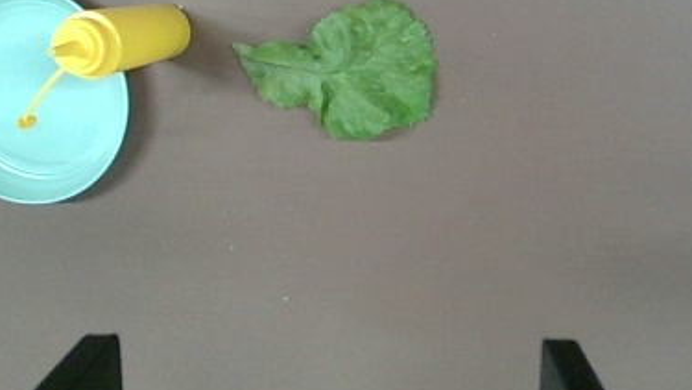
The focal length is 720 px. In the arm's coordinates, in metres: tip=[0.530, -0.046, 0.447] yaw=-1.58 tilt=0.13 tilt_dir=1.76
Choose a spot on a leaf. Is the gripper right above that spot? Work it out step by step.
Leaf: at (366, 65)
Going straight down, the gripper lands at: (434, 92)
Offset right in the picture ≈ -0.056 m
Offset up in the picture ≈ 0.023 m
Picture right, in the arm's axes = (cos(yaw), sin(yaw)) = (cos(-1.58), sin(-1.58)) = (-0.009, -1.000)
Picture up, in the arm's axes = (-sin(yaw), cos(yaw)) = (1.000, -0.009)
Move = offset right × picture right + offset up × picture up = -0.056 × (-0.009, -1.000) + 0.023 × (1.000, -0.009) = (0.024, 0.056) m
New position = tip + move = (0.530, -0.046) + (0.024, 0.056) = (0.554, 0.010) m
Distance to move = √(0.024² + 0.056²) = 0.061 m
Lined up (within 0.02 m)? 0.061 ≥ 0.02, so no
